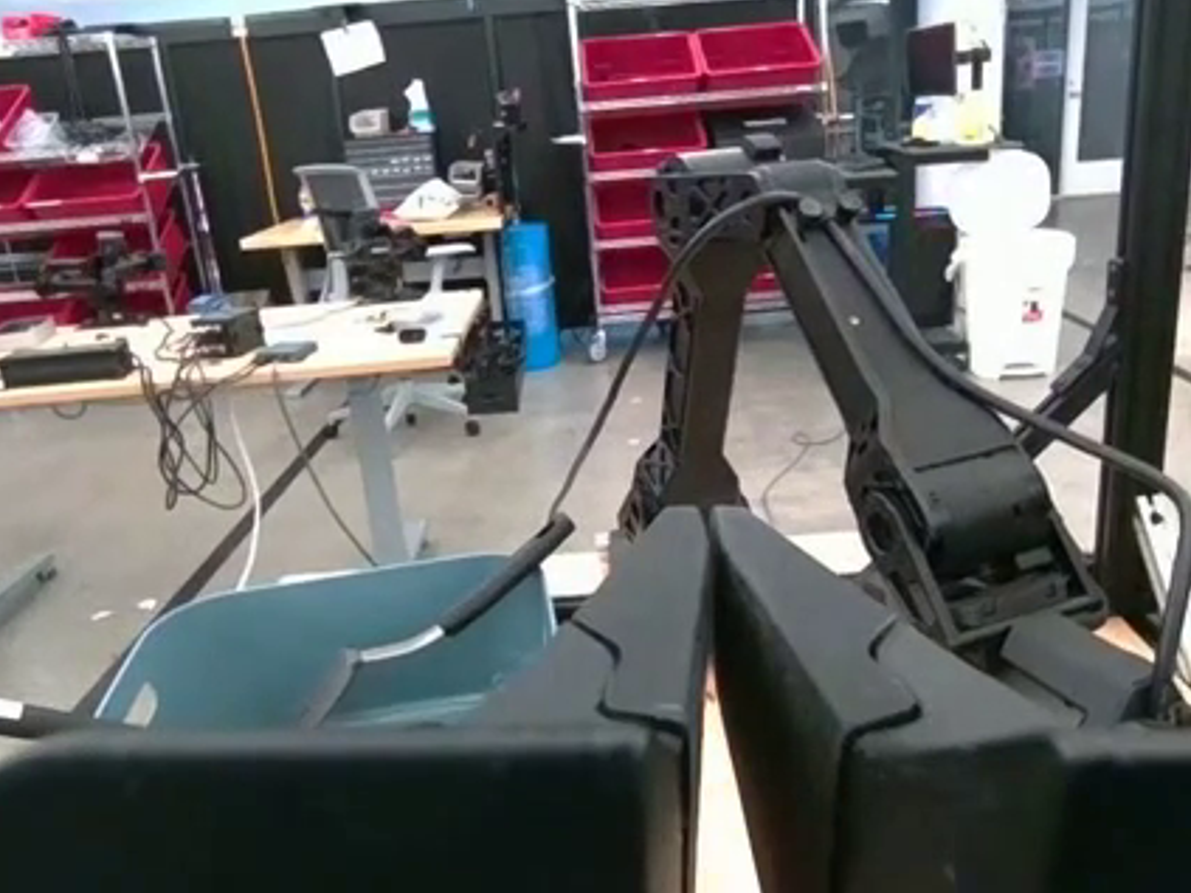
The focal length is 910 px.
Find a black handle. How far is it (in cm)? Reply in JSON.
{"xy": [525, 559], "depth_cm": 65.4}
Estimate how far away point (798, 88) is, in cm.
430.6
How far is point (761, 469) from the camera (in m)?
3.258
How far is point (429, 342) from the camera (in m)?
2.108
